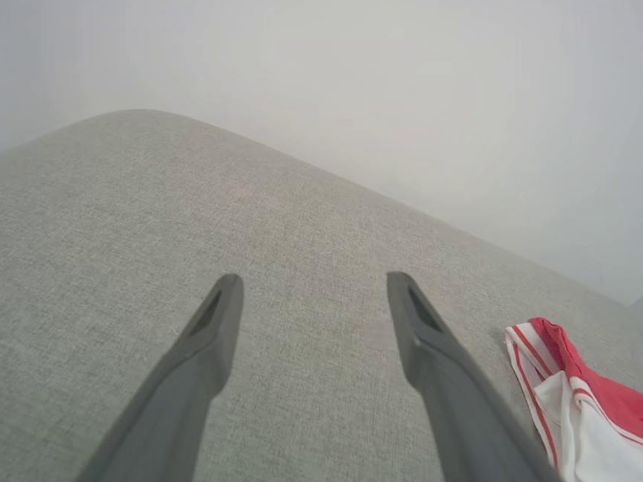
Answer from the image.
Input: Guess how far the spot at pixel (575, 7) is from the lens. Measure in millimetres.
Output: 448 millimetres
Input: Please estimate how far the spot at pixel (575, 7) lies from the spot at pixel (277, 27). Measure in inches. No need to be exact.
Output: 16 inches
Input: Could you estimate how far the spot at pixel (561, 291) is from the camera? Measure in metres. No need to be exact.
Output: 0.38 metres
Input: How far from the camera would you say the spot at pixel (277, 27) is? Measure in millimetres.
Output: 497 millimetres
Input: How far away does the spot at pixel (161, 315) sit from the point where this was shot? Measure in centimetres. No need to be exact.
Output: 21 centimetres
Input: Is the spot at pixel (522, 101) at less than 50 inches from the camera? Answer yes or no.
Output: Yes
